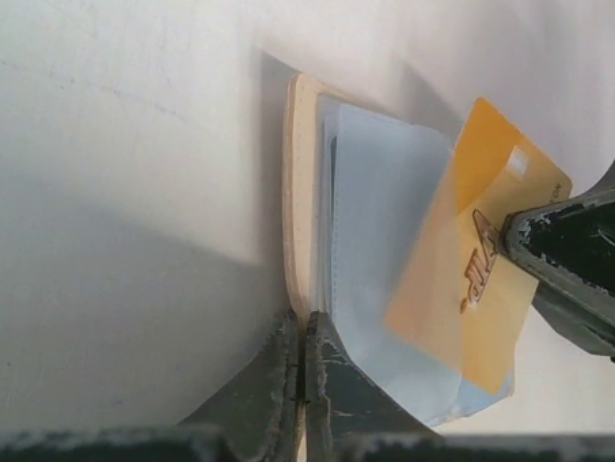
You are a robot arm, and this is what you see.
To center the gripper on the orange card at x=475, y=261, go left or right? right
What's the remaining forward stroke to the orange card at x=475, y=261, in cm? 4.0cm
